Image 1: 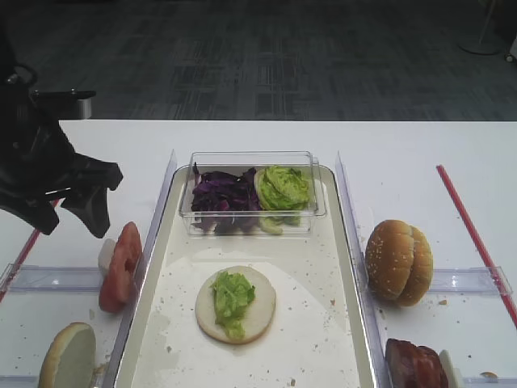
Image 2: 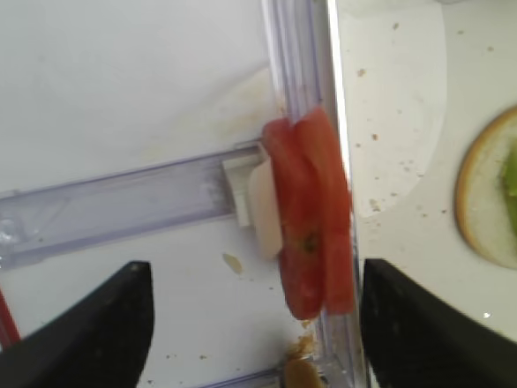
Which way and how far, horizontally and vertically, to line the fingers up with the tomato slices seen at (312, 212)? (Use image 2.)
Right by 2.1 cm; up by 0.1 cm

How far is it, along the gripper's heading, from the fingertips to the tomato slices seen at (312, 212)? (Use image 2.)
5.0 cm

